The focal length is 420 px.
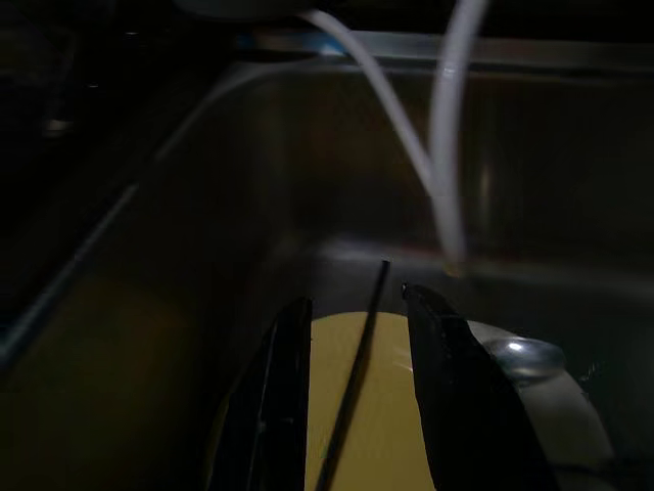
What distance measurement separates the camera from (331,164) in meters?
0.318

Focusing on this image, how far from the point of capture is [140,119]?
0.229 metres

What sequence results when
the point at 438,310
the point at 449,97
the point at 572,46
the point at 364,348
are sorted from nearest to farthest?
the point at 438,310
the point at 449,97
the point at 572,46
the point at 364,348

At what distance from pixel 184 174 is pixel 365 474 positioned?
8.45 inches

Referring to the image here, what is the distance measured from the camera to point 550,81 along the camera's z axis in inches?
9.80

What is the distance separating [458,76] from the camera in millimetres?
191

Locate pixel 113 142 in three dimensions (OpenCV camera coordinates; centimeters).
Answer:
(-10.8, -4.9, 21.0)

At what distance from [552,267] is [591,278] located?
0.031 m

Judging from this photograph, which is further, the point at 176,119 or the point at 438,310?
the point at 176,119

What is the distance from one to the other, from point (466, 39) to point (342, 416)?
0.785 feet

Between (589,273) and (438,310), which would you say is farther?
(589,273)

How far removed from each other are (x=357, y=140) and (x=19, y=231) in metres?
0.214

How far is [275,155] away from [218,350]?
0.149 m

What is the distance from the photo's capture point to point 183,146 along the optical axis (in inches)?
9.64

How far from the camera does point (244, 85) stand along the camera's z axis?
287 millimetres

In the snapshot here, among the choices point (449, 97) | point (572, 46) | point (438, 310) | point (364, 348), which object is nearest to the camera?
point (438, 310)

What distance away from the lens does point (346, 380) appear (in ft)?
0.988

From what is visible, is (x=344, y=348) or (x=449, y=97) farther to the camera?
(x=344, y=348)

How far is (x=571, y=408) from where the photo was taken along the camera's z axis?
283 mm

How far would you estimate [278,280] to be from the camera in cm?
35.7

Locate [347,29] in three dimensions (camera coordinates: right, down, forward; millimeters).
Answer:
(16, -145, 286)

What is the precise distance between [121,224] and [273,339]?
5.80 inches

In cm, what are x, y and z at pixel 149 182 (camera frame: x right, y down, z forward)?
(-9.3, -3.0, 21.8)
